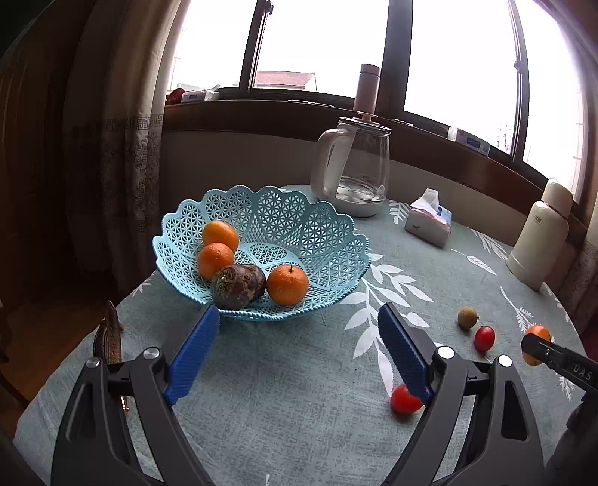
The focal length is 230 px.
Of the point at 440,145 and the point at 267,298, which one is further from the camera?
the point at 440,145

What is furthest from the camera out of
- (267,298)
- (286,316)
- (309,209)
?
(309,209)

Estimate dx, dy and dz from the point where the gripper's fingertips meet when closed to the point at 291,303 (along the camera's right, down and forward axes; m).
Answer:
(-0.005, 0.018, 0.076)

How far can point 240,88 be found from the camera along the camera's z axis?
27.90 inches

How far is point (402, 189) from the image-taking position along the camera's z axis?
61.4 centimetres

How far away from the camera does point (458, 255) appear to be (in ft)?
1.202

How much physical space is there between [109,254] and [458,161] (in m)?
1.466

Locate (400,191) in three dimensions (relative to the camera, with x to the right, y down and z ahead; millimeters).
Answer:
(303, -157, 618)

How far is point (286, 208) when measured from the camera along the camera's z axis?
0.316m

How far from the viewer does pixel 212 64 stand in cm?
70.4

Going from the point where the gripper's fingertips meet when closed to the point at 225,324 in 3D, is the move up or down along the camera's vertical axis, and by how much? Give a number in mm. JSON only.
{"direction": "down", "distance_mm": 33}

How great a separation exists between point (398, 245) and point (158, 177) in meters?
0.864

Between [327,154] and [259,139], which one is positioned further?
[259,139]

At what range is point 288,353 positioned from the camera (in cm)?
17.4

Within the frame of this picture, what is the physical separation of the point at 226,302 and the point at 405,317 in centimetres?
18.7

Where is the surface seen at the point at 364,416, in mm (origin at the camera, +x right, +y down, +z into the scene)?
(49, 125, 129)

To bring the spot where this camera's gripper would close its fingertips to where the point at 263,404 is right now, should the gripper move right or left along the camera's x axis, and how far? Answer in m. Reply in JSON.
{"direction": "left", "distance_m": 0.023}

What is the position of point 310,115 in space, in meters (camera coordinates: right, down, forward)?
(0.039, -0.381, 0.600)

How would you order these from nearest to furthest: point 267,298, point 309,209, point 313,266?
1. point 267,298
2. point 313,266
3. point 309,209

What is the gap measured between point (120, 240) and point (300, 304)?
3.466 ft

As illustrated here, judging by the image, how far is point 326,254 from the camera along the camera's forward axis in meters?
0.274

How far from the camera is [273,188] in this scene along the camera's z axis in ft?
1.027

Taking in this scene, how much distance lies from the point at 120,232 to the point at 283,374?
1069 mm

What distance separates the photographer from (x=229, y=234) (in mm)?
247

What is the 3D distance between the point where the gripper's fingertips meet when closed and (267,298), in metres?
0.100

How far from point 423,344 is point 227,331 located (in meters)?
0.153

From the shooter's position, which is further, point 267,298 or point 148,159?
point 148,159
